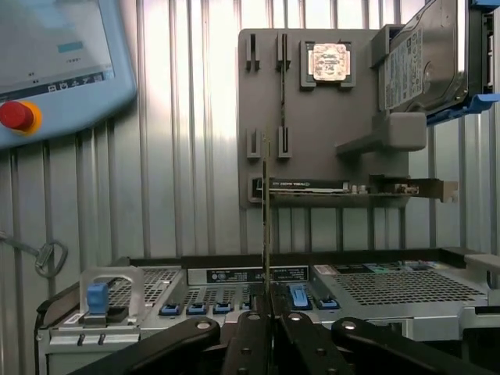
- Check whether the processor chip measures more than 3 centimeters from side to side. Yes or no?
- yes
